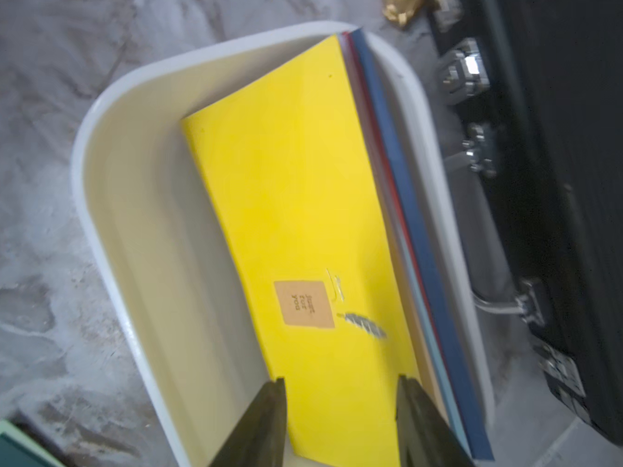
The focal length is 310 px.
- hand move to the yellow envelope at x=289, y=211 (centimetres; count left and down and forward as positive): (2.8, -1.9, 8.2)
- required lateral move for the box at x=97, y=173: left
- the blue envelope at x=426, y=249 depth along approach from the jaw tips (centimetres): 6.7
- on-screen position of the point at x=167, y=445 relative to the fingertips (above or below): below
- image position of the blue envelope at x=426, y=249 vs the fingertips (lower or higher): higher
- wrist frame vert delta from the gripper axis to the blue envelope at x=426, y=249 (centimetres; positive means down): -0.7
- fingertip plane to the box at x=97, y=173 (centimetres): 6.6
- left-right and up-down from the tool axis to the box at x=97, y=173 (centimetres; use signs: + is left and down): (10.8, -4.3)
